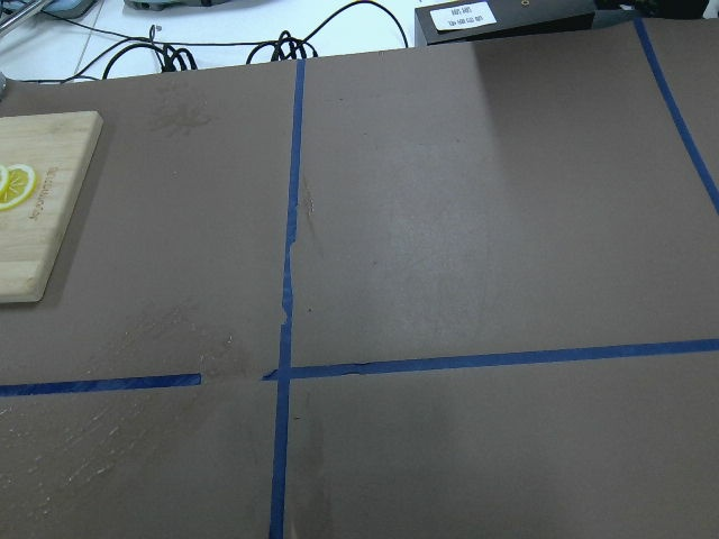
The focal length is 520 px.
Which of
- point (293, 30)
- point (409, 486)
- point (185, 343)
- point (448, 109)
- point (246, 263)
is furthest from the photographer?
point (293, 30)

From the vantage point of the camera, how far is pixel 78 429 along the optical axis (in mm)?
425

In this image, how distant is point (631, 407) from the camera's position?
1.297 feet

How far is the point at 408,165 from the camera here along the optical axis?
0.54 m

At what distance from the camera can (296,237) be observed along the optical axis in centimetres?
50.3

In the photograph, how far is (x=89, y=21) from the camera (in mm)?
894

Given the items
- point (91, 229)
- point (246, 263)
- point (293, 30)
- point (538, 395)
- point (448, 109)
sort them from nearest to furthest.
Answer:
point (538, 395)
point (246, 263)
point (91, 229)
point (448, 109)
point (293, 30)

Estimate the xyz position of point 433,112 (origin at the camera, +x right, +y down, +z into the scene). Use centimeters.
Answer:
(7.9, -17.0, 56.9)

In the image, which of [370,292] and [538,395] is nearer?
[538,395]

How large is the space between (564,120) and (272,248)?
332mm

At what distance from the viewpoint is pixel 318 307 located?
0.46 meters

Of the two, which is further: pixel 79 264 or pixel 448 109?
pixel 448 109

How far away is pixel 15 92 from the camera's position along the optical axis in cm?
63.6

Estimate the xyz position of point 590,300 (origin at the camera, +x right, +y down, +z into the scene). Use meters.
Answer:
(0.195, 0.028, 0.442)

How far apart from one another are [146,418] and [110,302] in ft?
0.40

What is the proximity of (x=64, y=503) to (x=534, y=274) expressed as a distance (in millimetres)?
423

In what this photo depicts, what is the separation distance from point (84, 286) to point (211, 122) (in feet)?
0.75

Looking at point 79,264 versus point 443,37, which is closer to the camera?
point 79,264

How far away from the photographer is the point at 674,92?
1.806ft

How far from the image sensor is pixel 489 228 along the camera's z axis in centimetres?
48.8

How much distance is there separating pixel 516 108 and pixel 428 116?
0.309 ft

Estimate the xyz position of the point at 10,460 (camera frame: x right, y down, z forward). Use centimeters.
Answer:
(-28.3, 15.6, 41.7)

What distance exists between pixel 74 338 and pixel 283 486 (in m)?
0.24
